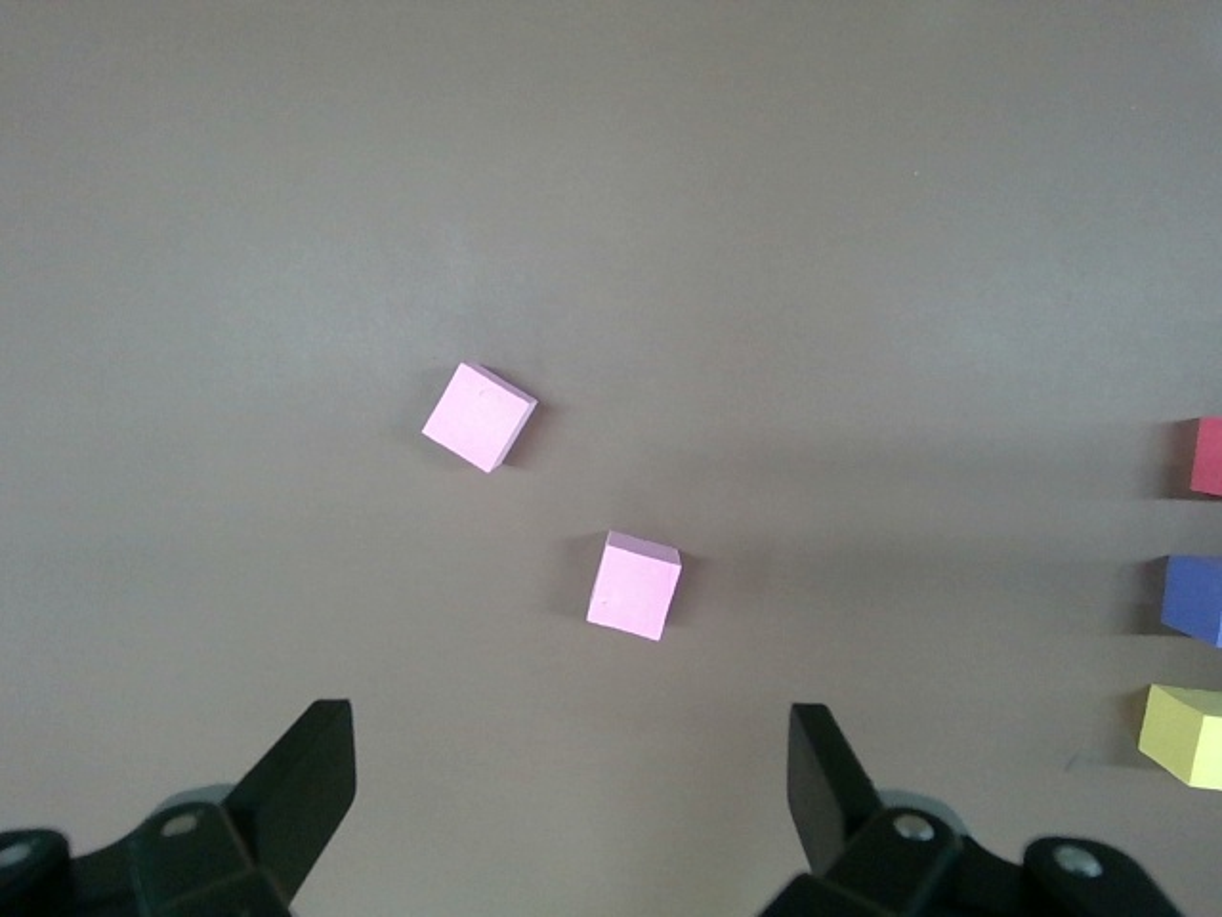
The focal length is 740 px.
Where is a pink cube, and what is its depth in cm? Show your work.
Location: (482, 411)
Edges: (457, 453), (501, 379)
Size in the image = √((501 - 457)² + (453 - 379)²) = 86 px
Actual size ≈ 6.6 cm
Depth = focal length × actual size / size in the image = 740 × 6.6 / 86 = 56.8 cm
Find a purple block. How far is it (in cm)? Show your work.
Location: (1194, 577)
Edges: (1191, 556), (1191, 635)
Size in the image = 635 - 556 = 79 px
Actual size ≈ 6.4 cm
Depth = focal length × actual size / size in the image = 740 × 6.4 / 79 = 59.9 cm
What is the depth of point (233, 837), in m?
0.103
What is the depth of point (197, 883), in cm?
8.9
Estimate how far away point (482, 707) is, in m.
0.653
